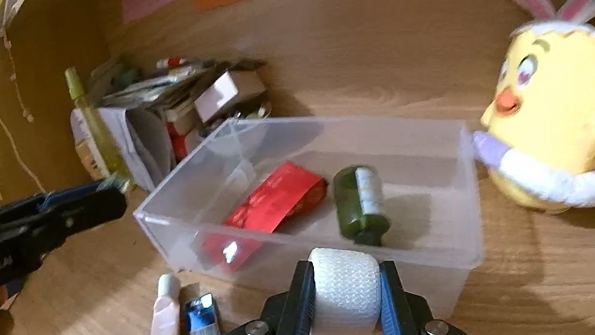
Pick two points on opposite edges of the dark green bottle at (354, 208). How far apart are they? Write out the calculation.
True size ~ 3.7 cm
Endpoints: (336, 212), (382, 202)
Size in the image = sqrt((382 - 336)**2 + (212 - 202)**2) = 47 px
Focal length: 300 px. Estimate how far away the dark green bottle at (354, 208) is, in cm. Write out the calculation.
Distance = focal length * true size / size in the image = 300 * 3.7 / 47 = 23.6 cm
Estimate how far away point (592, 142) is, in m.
0.168
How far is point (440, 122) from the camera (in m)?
0.263
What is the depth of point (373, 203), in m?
0.233
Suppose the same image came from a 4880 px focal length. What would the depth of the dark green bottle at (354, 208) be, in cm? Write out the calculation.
Distance = focal length * true size / size in the image = 4880 * 3.7 / 47 = 384.2 cm
